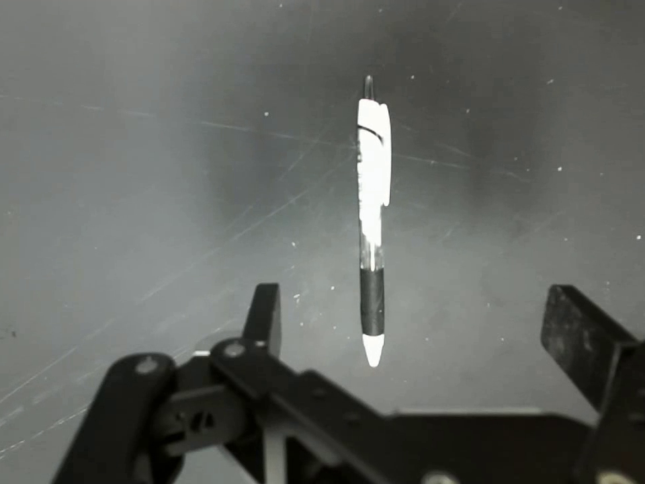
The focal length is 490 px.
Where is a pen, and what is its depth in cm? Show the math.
Location: (371, 202)
Opposite edges: (374, 99), (374, 366)
Size in pixels = 366 - 99 = 267 px
Actual size ≈ 13.1 cm
Distance from the camera = focal length · actual size / size in pixels = 490 · 13.1 / 267 = 24.0 cm
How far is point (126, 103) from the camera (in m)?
0.213
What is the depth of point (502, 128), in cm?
22.2
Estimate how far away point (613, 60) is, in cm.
21.4
